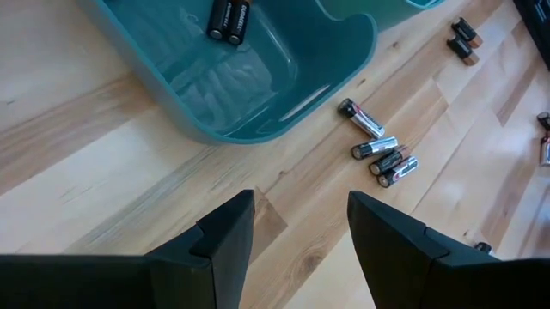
Input: Move the dark copper-ended battery located at <390, 160>, not the camera: which way, horizontally, gets it centred in the image?
Output: left
Input: In the wrist camera image, does the copper-tipped battery located at <461, 26> need to be moved right or left to be at the darker teal bin located at <237, 93>?
Output: left
Input: in the photo, does the silvery-grey battery located at <350, 110> have to go down or up to get to the dark copper-ended battery located at <390, 160>?
Output: down
Input: Compared with the silvery-grey battery located at <350, 110>, is the darker teal bin located at <237, 93> on the right or the left in the picture?
Output: left
Input: To get to the copper-tipped battery located at <461, 26>, which way along the depth axis does the darker teal bin located at <237, 93> move, closer to the camera or farther from it?
Output: farther
Input: Hey, if I want the gripper to keep clear of the darker teal bin located at <237, 93>, should it head down or up in the picture?
Output: down
Input: Assess: does a 30 centimetres forward motion of the gripper leave the fingertips short of the dark copper-ended battery located at <390, 160>? Write 1 for yes and 0 for no.
Output: 0
